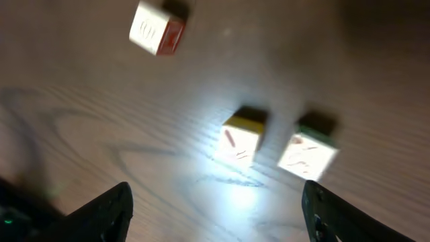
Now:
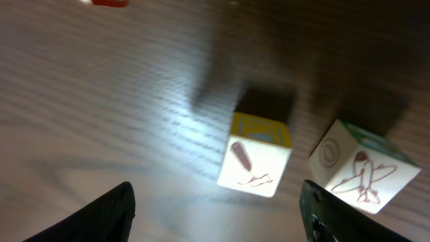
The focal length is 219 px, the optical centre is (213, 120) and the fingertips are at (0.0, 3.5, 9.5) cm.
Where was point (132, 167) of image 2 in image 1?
[165, 151]
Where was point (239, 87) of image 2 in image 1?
[236, 102]
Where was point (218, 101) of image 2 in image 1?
[223, 110]
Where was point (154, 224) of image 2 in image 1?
[179, 200]
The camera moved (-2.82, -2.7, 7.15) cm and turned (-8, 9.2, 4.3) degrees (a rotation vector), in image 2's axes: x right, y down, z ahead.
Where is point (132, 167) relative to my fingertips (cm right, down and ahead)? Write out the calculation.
Match in image 1: (165, 151)
Lens distortion: small
Without the rotation = (165, 151) rotated by (8, -9.2, -4.3) degrees = (129, 126)
Disparity in y = 126 - 167 = -41 px
Pixels from centre = 126 - 120 = 6 px
Depth = (focal length * move down - pixels from centre * move ahead) / disparity = (219 * (-2.7) - 6 * 7.15) / (-41) = (-591.3 - 42.9) / (-41) = -634.2 / (-41) = 15.5 cm
Right of the camera = (x - centre x) * depth / focal length = (132 - 213) * 15.5 / 219 = -5.7 cm
Down from the camera = (y - centre y) * depth / focal length = (167 - 120) * 15.5 / 219 = 3.3 cm
Offset = (right, down, depth) - fingertips = (-5.7, 3.3, 15.5) - (0.0, 3.5, 9.5) = (-5.7, -0.2, 6.0) cm
Between the fingers? no
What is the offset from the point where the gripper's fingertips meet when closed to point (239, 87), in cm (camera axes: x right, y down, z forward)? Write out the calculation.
Match in image 1: (236, 102)
Lens distortion: small
Without the rotation = (236, 102) rotated by (8, -9.2, -4.3) degrees = (198, 70)
Disparity in x = 198 - 239 = -41 px
Pixels from centre = 198 - 213 = -15 px
Depth = (focal length * move right - pixels from centre * move ahead) / disparity = (219 * (-2.82) - (-15) * 7.15) / (-41) = (-617.58 - (-107.25)) / (-41) = -510.33 / (-41) = 12.4 cm
Right of the camera = (x - centre x) * depth / focal length = (239 - 213) * 12.4 / 219 = 1.5 cm
Down from the camera = (y - centre y) * depth / focal length = (87 - 120) * 12.4 / 219 = -1.9 cm
Offset = (right, down, depth) - fingertips = (1.5, -1.9, 12.4) - (0.0, 3.5, 9.5) = (1.5, -5.4, 2.9) cm
Between the fingers? no
